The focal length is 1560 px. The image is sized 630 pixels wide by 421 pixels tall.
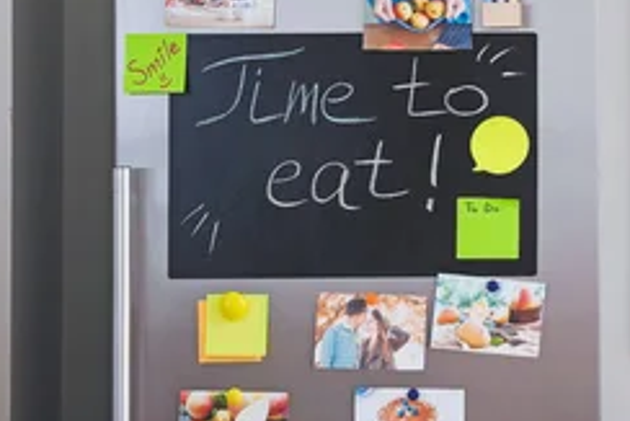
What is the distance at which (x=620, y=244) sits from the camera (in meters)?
2.68

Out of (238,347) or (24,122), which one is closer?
(238,347)

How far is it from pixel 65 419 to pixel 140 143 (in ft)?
2.59

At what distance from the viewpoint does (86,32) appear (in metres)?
2.81

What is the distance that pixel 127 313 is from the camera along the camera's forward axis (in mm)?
2151

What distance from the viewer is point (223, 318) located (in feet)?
7.01

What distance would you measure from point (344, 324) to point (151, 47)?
1.52 ft

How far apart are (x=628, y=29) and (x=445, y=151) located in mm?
709

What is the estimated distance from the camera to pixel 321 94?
7.06ft

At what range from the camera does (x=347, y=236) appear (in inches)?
84.3

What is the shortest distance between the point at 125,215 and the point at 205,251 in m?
0.12

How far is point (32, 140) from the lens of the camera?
258 cm

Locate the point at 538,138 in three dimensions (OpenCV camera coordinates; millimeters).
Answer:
(306, -99, 2126)

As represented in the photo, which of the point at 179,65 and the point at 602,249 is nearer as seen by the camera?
the point at 179,65

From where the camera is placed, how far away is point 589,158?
6.95 ft

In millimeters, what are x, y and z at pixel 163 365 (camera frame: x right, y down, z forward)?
(-205, 211, 2151)

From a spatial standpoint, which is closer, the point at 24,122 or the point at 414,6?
the point at 414,6

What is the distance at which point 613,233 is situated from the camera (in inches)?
106

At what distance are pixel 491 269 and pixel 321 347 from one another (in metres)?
0.26

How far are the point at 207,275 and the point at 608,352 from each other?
34.0 inches

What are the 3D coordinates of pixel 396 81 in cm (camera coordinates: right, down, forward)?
(11, -18, 214)
